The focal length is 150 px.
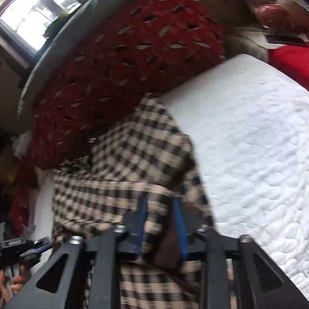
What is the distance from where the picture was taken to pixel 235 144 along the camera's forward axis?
0.17m

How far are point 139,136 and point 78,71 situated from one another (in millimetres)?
354

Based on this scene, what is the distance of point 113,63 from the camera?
388mm

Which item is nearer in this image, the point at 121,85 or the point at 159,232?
the point at 159,232

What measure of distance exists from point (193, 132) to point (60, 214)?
377mm

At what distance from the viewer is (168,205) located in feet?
0.54

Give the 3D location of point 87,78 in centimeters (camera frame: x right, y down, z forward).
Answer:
(-22.8, -25.8, 41.0)

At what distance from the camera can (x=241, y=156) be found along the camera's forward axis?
16.0 centimetres

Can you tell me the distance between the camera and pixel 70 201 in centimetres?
31.5

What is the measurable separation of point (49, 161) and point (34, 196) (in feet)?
0.87

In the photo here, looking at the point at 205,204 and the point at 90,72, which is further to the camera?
the point at 90,72

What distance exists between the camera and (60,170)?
42.5 cm

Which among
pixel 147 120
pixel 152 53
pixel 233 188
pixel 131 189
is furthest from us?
pixel 152 53

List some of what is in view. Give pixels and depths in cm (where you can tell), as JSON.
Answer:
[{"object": "red pillow", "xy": [119, 59], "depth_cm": 38.2}, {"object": "window", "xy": [31, 21]}]

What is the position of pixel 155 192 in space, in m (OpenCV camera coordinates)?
(0.001, 0.047, 0.177)

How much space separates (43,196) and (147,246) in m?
0.62

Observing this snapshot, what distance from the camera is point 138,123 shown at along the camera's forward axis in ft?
0.95

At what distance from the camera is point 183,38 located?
344 mm
